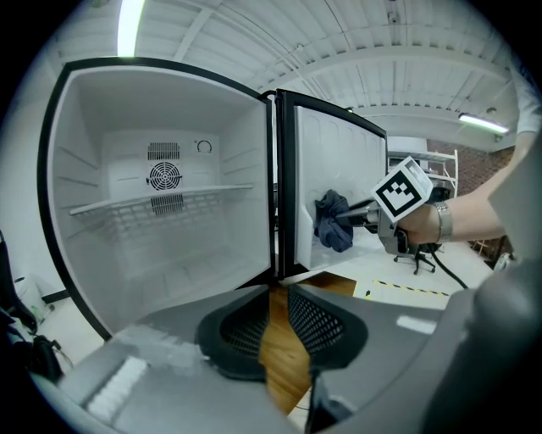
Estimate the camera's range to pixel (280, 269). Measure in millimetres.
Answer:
Pixel (280, 269) sits about 330 millimetres away.
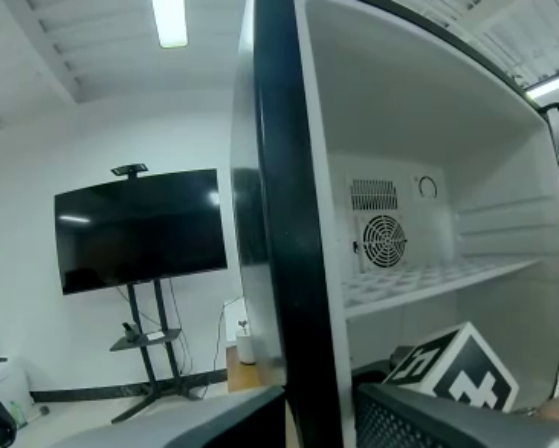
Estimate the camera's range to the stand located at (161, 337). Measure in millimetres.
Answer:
The stand located at (161, 337) sits about 1382 millimetres away.
